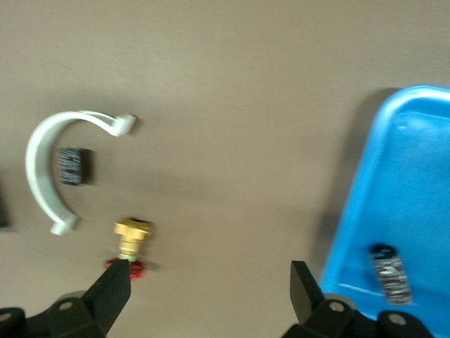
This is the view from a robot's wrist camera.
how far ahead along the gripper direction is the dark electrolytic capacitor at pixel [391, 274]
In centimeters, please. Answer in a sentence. The forward distance from the fingertips along the gripper's pointing direction to the dark electrolytic capacitor at pixel [391, 274] is 12.5 centimeters.
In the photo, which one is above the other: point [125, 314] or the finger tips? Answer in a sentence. In the photo, the finger tips are above point [125, 314].
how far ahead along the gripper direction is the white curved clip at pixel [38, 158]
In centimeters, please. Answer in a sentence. The forward distance from the fingertips along the gripper's pointing direction to the white curved clip at pixel [38, 158] is 19.9 centimeters.
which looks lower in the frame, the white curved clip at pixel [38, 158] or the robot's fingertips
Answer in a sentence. In the frame, the robot's fingertips appear lower than the white curved clip at pixel [38, 158].
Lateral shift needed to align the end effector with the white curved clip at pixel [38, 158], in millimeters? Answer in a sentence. Measured sideways from the fingers, the position of the white curved clip at pixel [38, 158] is 240 millimeters to the left.
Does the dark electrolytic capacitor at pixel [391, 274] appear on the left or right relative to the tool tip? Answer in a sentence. The dark electrolytic capacitor at pixel [391, 274] lies to the gripper's right.
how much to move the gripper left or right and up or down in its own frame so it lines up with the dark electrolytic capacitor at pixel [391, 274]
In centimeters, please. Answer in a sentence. Aligning the claw with the dark electrolytic capacitor at pixel [391, 274] in the tool frame takes 18.9 centimeters to the right and 6.0 centimeters down.
